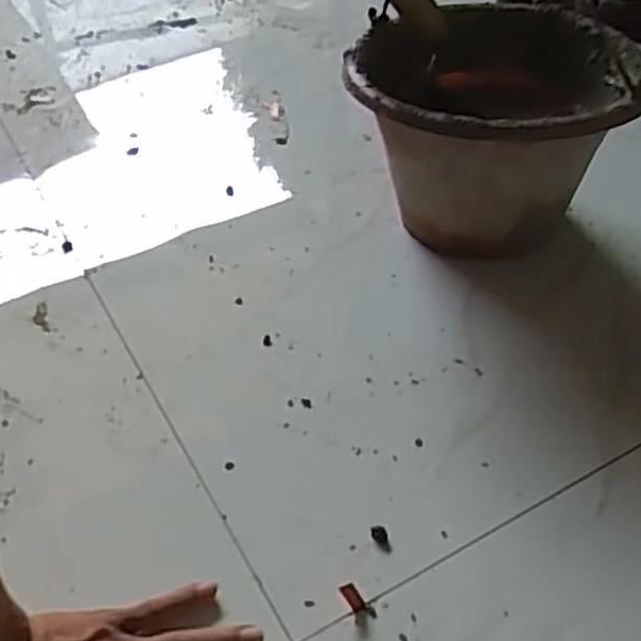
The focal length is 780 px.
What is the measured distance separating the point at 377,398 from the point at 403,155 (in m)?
0.206

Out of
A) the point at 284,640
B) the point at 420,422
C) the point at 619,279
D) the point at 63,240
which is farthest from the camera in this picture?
the point at 63,240

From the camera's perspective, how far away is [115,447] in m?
0.590

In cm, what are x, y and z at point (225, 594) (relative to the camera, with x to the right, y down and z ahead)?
(-5.9, 17.1, 49.4)

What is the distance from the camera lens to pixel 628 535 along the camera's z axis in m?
0.518

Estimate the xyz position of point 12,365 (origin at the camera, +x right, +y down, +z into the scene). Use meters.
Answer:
(-0.256, 0.037, 0.653)

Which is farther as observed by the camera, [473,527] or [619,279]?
[619,279]

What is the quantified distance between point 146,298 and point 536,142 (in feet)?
1.191

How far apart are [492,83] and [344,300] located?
0.286 m

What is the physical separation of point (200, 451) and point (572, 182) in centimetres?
40.4

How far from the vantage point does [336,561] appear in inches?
20.05

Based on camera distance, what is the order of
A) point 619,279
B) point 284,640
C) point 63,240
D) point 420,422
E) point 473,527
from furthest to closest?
point 63,240
point 619,279
point 420,422
point 473,527
point 284,640

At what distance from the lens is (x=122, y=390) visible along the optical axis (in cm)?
62.7

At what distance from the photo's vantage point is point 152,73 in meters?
1.034

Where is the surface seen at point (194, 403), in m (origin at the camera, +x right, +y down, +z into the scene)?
(-0.098, 0.065, 0.614)

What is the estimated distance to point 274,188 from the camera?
2.798 feet

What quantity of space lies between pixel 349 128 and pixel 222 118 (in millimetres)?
167

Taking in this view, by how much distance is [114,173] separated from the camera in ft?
2.909

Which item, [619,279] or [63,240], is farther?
[63,240]

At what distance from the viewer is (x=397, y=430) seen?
586mm

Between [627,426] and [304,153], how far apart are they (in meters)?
0.471

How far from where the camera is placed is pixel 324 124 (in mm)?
941

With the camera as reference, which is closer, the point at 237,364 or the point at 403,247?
the point at 237,364
